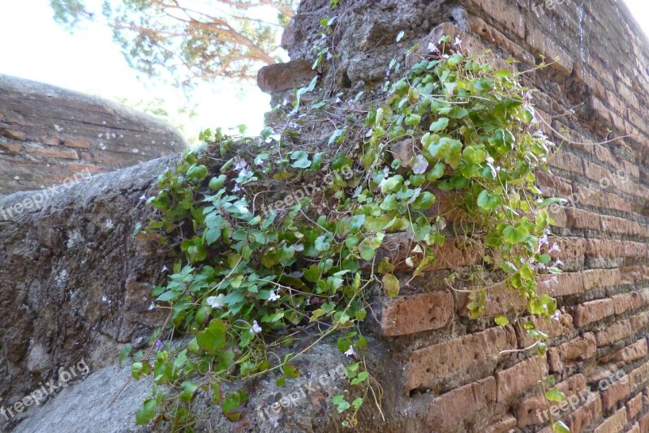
How far off is the red brick at x=457, y=356 from whoever took this picture in mm? Roughly is fine. 888
